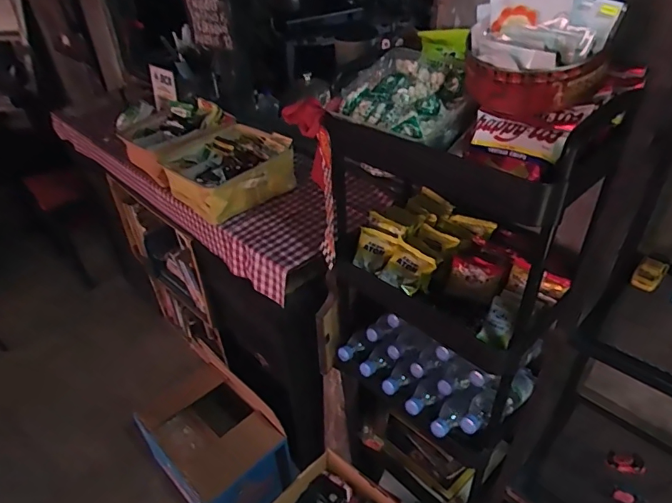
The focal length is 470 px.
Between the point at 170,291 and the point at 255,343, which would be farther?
the point at 170,291

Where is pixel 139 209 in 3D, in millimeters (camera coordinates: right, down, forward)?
(-725, -156, 1746)

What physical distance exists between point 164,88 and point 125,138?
0.34 m

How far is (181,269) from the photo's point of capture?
1598 mm

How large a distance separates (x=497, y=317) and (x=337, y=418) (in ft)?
2.03

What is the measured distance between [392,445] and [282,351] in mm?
401

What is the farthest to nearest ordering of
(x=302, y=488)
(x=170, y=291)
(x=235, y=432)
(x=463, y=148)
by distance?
(x=170, y=291) > (x=235, y=432) > (x=302, y=488) > (x=463, y=148)

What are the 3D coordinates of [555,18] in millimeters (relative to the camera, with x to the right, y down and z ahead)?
(287, -306, 626)

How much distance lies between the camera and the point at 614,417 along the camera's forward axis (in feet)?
3.36

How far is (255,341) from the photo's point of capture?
1.48m

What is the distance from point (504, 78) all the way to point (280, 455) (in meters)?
1.19

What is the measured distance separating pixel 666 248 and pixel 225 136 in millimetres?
1140

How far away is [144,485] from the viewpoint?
1.53 m

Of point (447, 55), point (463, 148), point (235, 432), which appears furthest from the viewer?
point (235, 432)

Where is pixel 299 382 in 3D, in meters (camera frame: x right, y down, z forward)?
(-0.107, 0.378, 1.367)

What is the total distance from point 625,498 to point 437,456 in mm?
468

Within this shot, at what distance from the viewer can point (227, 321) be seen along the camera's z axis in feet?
5.09

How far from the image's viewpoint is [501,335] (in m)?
0.83

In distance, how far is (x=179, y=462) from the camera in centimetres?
135.1

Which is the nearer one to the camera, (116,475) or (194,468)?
(194,468)

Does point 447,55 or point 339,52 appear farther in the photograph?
point 339,52

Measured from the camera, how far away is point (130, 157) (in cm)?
143.8

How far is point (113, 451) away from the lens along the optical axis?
161.2 cm
